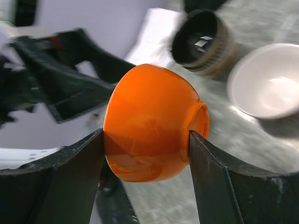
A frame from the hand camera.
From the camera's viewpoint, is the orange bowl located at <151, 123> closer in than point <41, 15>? yes
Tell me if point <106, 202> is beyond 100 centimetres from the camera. no
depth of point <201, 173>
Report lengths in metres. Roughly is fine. 0.10 metres
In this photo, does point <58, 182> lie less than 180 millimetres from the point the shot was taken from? yes
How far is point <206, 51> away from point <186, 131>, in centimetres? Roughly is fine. 23 centimetres
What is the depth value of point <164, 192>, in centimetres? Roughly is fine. 40 centimetres
